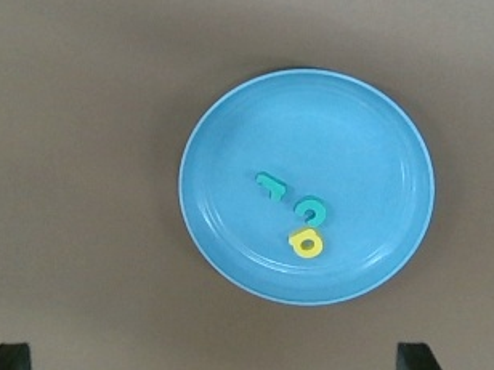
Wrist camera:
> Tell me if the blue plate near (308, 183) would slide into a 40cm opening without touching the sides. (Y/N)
Y
